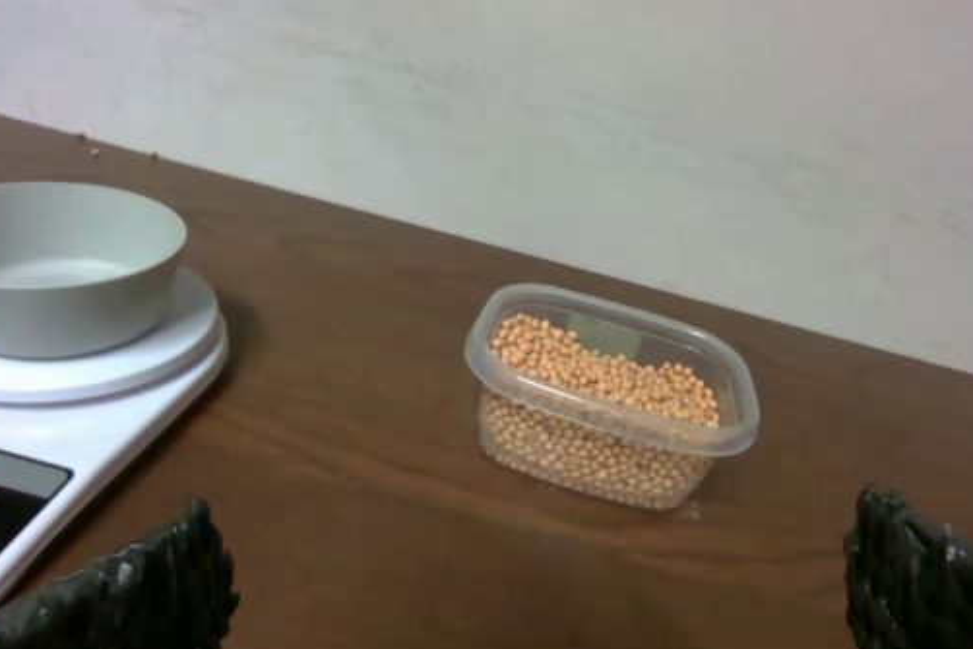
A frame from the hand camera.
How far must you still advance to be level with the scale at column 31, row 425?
16.2 centimetres
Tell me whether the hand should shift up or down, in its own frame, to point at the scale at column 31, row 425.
Down
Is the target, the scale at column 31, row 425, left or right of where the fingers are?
Left
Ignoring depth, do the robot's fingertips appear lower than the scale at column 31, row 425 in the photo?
Yes
